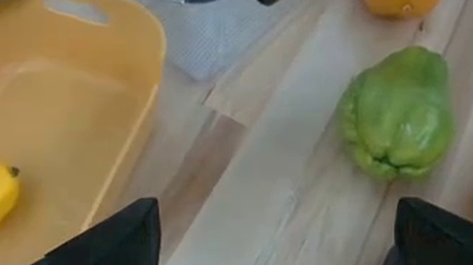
### What are the coordinates, in mm, of the green squash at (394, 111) in a camera-centered frame with axes x forward, y left, z up?
[270, -91, 16]

